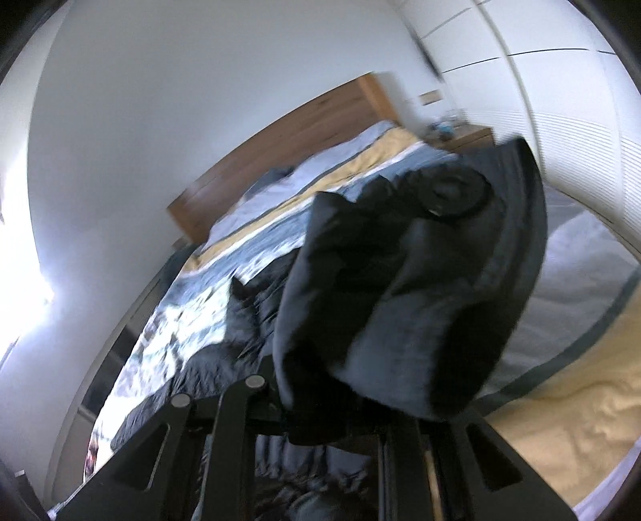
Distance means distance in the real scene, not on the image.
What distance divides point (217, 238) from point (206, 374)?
1.274 m

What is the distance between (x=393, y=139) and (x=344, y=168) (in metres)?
0.312

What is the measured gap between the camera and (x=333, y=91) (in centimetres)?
130.1

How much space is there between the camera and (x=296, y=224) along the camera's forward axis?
1.021 m

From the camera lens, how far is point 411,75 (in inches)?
48.21

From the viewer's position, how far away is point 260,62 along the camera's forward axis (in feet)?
3.939

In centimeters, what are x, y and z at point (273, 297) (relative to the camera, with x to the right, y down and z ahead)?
(-8.9, 5.6, 49.1)

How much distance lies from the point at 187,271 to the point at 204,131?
1.026 metres

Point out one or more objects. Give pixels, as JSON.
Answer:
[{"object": "rolled cuff", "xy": [457, 192]}]

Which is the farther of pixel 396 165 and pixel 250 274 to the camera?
pixel 396 165

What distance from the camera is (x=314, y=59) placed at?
47.10 inches

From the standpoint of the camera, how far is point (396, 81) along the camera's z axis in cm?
126.4

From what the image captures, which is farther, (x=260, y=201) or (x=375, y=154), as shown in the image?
(x=260, y=201)

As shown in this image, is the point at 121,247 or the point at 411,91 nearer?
the point at 411,91

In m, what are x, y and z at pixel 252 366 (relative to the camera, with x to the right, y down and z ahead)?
(-0.116, 0.174, 0.411)

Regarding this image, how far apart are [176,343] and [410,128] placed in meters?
1.863

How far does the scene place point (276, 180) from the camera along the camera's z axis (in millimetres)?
1493

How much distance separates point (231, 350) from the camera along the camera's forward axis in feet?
1.535
